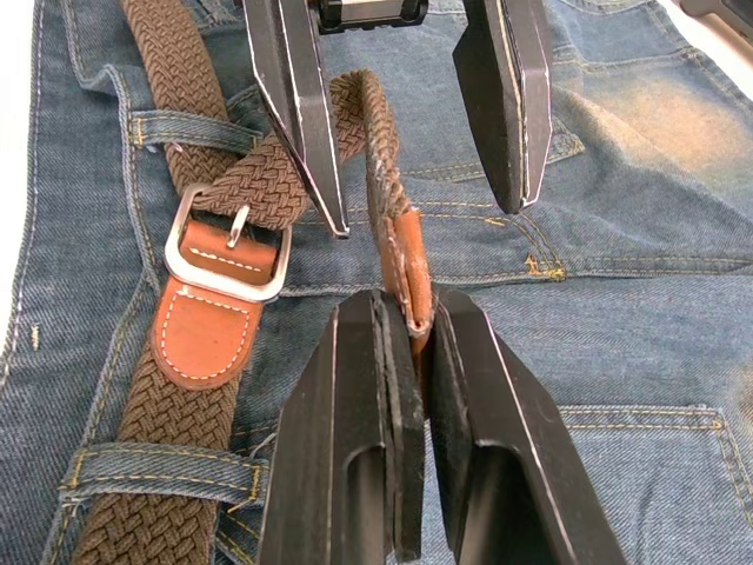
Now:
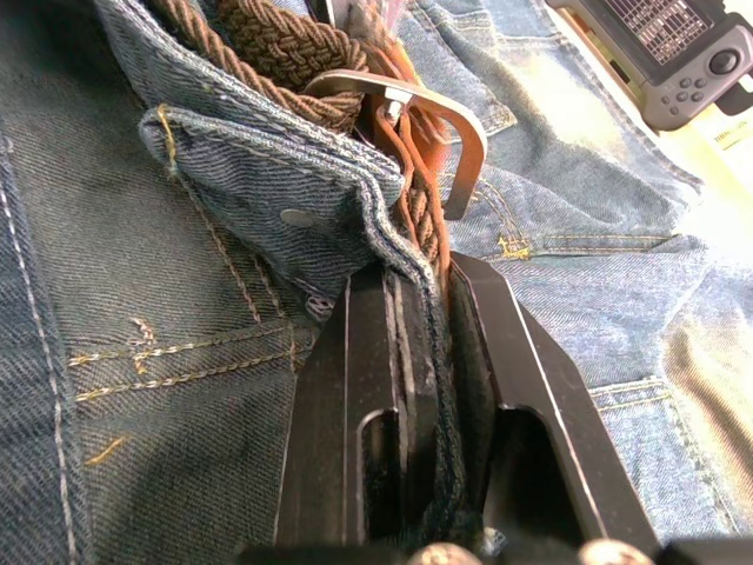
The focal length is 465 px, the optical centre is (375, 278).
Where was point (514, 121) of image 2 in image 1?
[581, 149]
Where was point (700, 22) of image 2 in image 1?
out of view
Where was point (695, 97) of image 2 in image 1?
out of view
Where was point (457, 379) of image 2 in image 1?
on the gripper
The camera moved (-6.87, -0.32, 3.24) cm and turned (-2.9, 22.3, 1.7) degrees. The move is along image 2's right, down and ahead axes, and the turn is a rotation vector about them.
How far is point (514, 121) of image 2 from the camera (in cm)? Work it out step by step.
Same point in image 1: (581, 149)
Lens distortion: small
With the camera's turn undone = (581, 149) rotated by (2.9, -22.3, -1.7) degrees = (386, 132)
Disparity in x = 386 - 514 = -128 px
Pixels from centre = 386 - 375 = 11 px
Depth = (focal length × move right - pixels from centre × move ahead) / disparity = (465 × (-6.87) - 11 × 3.24) / (-128) = (-3194.55 - 35.64) / (-128) = -3230.19 / (-128) = 25.2 cm
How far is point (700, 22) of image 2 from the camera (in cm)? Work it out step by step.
Same point in image 1: out of view, so can't triangulate
Estimated depth ≈ 43.6 cm
